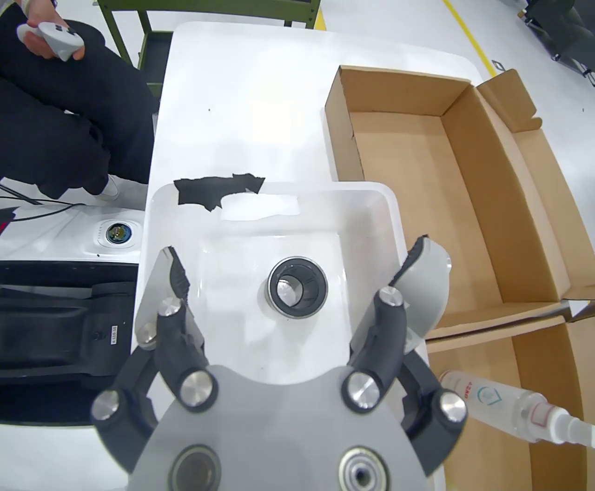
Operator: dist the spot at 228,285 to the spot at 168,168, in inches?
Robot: Around 6.5 inches
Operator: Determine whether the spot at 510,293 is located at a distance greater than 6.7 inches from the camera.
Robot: Yes
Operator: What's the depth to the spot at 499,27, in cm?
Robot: Around 177.8 centimetres
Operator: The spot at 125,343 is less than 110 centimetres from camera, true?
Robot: Yes
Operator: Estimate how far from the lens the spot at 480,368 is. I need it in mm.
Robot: Around 242 millimetres
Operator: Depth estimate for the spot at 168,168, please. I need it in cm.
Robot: Around 27.5 centimetres
